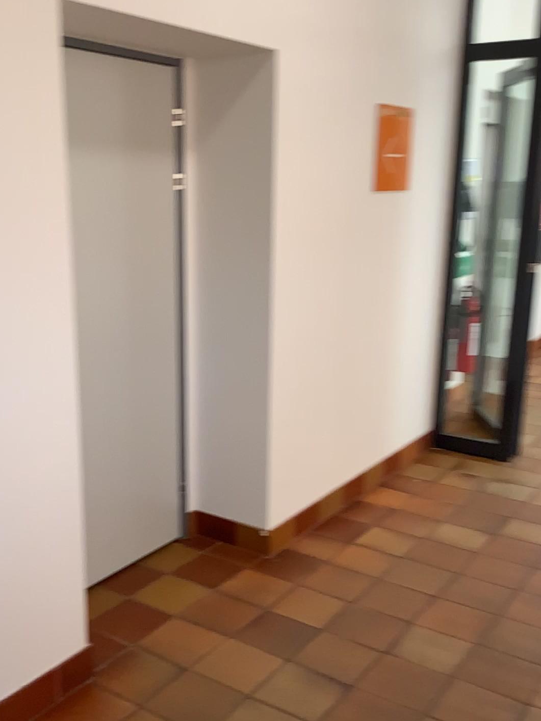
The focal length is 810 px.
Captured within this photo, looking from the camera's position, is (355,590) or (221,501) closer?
(355,590)

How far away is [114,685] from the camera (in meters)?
2.62

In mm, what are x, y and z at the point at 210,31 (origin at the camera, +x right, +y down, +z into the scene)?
(-204, -1106, 2771)

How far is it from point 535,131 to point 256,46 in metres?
2.24

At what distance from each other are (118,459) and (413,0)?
8.81ft

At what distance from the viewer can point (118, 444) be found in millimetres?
3317

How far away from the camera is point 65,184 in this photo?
2.82 meters

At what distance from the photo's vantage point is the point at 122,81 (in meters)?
3.06

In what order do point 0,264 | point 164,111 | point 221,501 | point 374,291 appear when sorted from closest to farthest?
point 0,264
point 164,111
point 221,501
point 374,291

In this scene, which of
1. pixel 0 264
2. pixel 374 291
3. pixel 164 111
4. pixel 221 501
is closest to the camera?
pixel 0 264

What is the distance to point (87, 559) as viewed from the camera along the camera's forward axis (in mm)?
3256

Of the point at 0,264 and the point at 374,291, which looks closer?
the point at 0,264

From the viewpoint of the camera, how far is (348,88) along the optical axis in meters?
3.68

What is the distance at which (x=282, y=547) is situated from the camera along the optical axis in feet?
12.0

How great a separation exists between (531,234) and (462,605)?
2.43 m

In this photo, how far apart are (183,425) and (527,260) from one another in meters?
2.34

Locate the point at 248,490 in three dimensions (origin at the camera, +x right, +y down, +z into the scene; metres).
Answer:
(-0.10, 0.58, 3.62)

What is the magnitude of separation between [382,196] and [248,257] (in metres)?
1.04

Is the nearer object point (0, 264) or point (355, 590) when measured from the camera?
point (0, 264)

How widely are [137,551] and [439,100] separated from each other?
2903 mm

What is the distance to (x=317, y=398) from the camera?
3.83 metres

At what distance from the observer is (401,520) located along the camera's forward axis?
401cm

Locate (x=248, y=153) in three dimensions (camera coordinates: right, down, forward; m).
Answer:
(-0.09, -0.83, 3.31)
